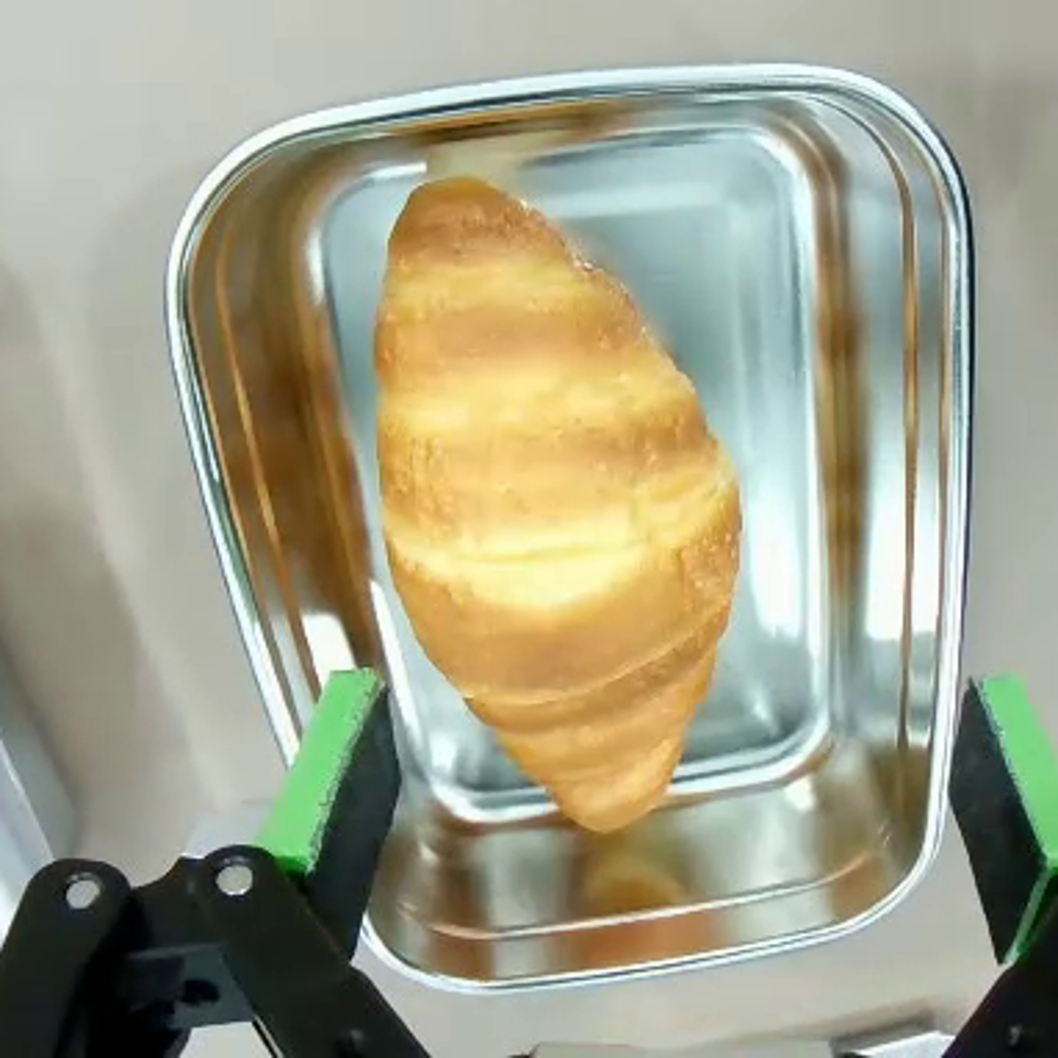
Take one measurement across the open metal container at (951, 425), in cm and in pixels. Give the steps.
Actual size ~ 12.7 cm
Edges: (219, 565), (966, 491)
Apparent size = sqrt((966 - 219)**2 + (565 - 491)**2) = 751 px
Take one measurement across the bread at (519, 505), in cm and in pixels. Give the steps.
Actual size ~ 6.6 cm
Edges: (380, 505), (738, 505)
Apparent size = 738 - 380 = 358 px
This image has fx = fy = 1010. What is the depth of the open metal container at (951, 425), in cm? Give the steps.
Distance = focal length * actual size / apparent size = 1010 * 12.7 / 751 = 17.1 cm
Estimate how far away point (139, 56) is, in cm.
17.5
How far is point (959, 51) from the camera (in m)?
0.200
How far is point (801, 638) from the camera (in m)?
0.236
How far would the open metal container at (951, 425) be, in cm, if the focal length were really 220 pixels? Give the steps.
Distance = focal length * actual size / apparent size = 220 * 12.7 / 751 = 3.7 cm
